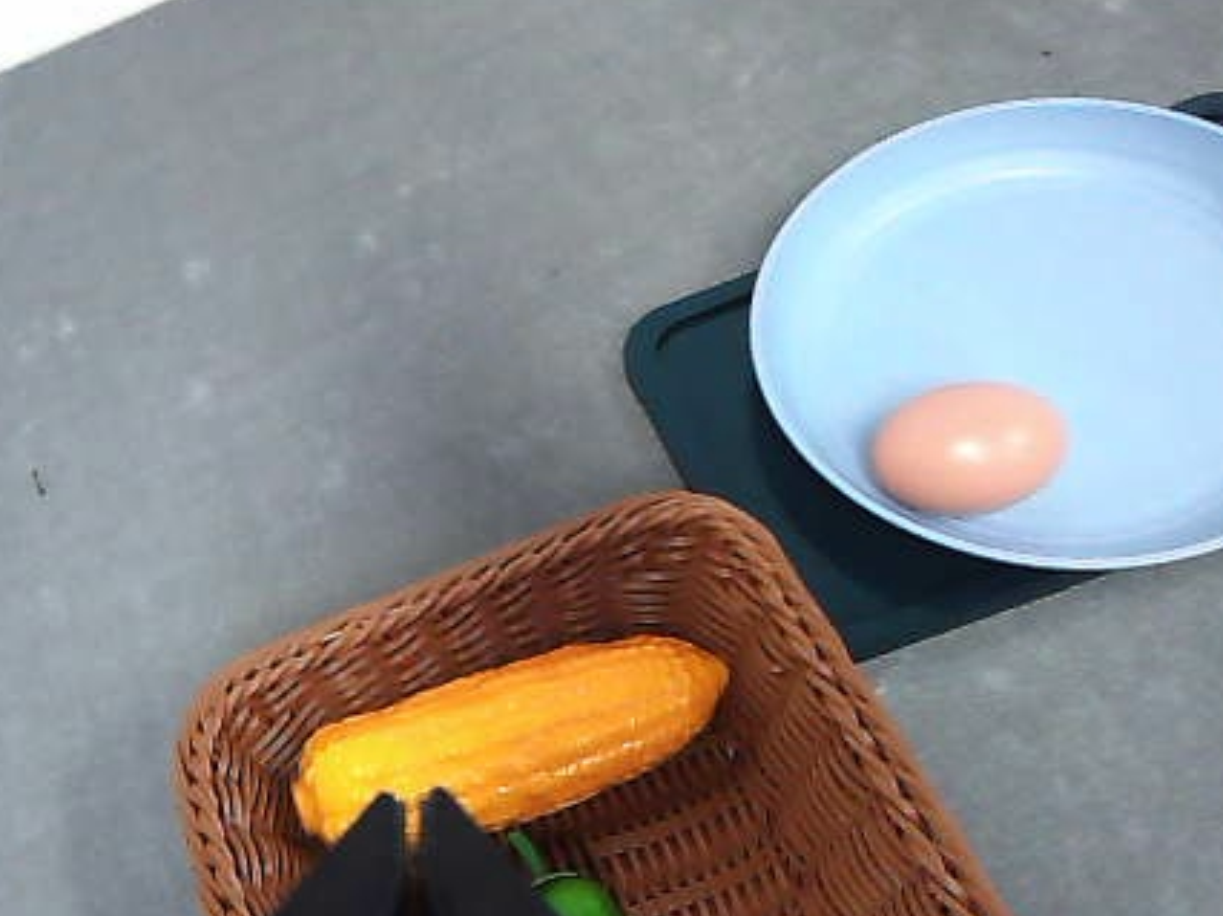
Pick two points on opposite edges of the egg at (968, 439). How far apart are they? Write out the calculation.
True size ≈ 4.5 cm
Opposite edges: (968, 383), (968, 512)
Size in the image = 512 − 383 = 129 px
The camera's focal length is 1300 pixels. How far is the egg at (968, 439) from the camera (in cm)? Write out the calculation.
Depth = focal length × true size ÷ size in the image = 1300 × 4.5 ÷ 129 = 45.3 cm
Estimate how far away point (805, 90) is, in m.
0.584
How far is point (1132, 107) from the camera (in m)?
0.493
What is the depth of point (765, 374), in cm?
47.3
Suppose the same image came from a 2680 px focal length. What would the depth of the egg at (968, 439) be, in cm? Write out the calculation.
Depth = focal length × true size ÷ size in the image = 2680 × 4.5 ÷ 129 = 93.5 cm
